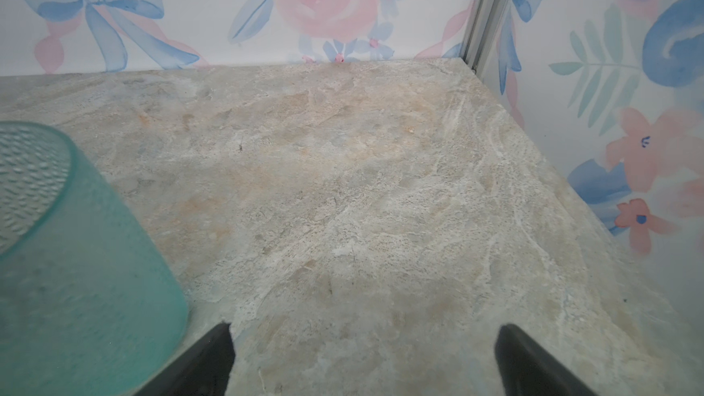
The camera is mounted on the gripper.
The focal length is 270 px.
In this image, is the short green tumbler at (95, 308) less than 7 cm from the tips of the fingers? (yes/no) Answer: no
